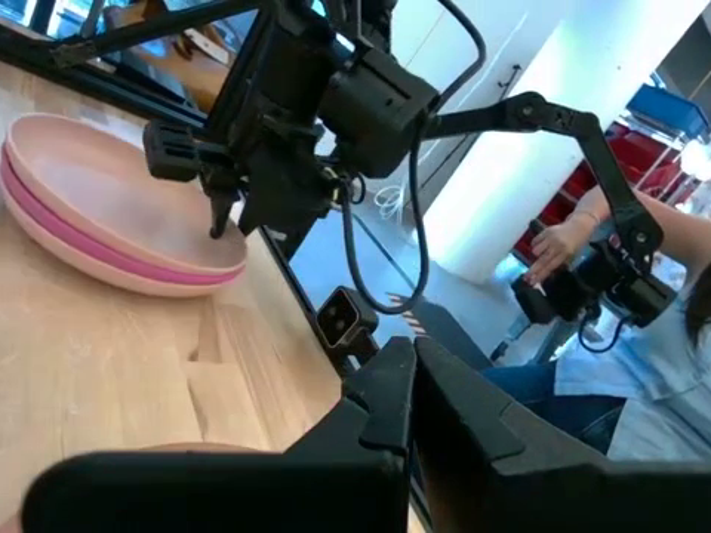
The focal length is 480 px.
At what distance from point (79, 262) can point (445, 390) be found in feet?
1.035

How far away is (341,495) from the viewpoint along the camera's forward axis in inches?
1.37

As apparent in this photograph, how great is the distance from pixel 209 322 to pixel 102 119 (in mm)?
357

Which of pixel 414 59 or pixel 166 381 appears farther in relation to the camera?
pixel 414 59

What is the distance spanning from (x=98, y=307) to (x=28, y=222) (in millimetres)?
72

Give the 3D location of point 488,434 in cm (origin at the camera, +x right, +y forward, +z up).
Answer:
(1.7, 6.1, -2.2)

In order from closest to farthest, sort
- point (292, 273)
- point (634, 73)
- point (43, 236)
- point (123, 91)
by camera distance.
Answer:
point (43, 236), point (292, 273), point (123, 91), point (634, 73)

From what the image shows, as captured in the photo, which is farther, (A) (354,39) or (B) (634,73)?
(B) (634,73)

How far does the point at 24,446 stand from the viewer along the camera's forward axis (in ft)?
0.713

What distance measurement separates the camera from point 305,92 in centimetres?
34.4

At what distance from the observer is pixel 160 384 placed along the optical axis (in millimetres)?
291

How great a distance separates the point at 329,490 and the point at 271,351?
353 mm

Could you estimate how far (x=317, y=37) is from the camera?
0.327 meters

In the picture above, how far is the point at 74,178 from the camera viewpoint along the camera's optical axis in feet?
1.362

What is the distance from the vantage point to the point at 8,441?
215 mm

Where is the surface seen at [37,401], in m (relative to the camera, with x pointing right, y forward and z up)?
(-0.160, 0.238, -0.068)

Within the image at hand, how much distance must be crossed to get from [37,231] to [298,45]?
213 millimetres

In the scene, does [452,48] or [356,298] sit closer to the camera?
[356,298]

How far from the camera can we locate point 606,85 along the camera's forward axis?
2.556 m

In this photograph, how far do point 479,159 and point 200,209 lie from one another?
258.6 cm

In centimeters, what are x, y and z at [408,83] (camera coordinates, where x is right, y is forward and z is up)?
(3.6, 32.5, 12.4)

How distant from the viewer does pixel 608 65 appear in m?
2.524

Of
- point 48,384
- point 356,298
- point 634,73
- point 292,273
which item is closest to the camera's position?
point 48,384
